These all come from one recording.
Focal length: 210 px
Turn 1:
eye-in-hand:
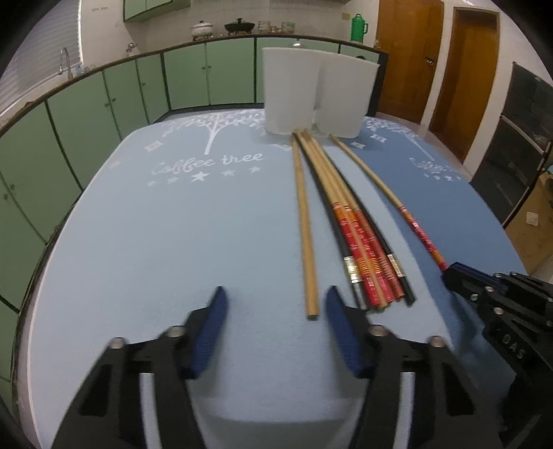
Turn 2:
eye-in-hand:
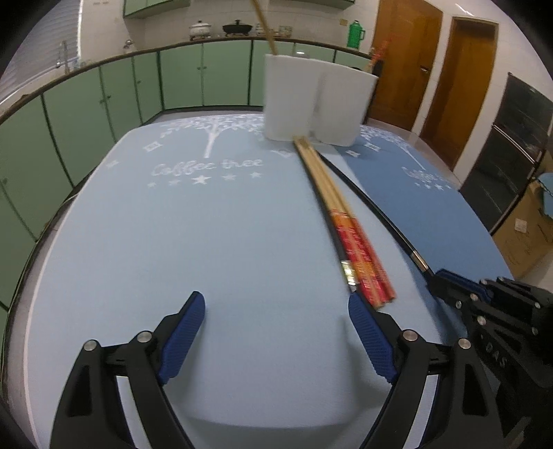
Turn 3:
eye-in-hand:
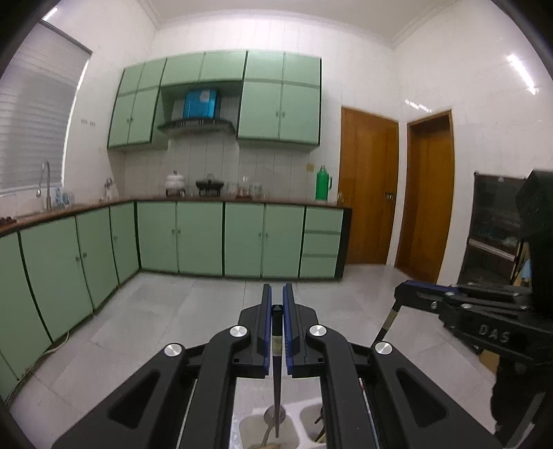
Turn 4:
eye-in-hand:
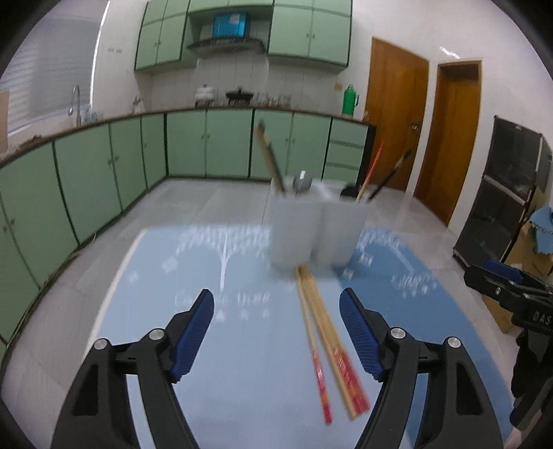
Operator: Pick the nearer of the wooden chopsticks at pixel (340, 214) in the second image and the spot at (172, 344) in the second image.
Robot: the spot at (172, 344) in the second image
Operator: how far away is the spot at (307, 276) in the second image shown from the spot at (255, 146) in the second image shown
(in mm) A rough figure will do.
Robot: 190 millimeters
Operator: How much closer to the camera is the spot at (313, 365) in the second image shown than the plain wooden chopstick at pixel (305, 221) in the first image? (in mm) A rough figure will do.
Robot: 53 millimeters
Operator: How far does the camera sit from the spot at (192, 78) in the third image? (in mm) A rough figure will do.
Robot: 1571 millimeters
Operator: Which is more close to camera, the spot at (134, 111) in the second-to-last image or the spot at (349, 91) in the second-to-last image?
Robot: the spot at (134, 111) in the second-to-last image
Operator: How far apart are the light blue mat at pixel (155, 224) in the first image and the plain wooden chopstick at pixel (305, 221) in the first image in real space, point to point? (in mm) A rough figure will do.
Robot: 121 millimeters
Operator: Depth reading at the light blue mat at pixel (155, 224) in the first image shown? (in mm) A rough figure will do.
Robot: 156 millimeters
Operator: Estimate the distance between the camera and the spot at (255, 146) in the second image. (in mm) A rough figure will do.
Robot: 256 millimeters
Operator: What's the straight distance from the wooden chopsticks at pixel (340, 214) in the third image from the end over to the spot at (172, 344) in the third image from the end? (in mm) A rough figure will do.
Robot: 161 millimeters
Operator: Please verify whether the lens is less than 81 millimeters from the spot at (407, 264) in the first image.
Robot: no
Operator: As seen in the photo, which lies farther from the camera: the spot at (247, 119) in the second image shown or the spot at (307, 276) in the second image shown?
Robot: the spot at (247, 119) in the second image shown
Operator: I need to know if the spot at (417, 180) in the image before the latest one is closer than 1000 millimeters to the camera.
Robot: no
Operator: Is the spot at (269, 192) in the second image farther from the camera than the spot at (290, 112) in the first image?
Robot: no
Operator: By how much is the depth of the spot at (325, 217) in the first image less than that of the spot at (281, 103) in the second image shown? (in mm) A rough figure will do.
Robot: 62 millimeters
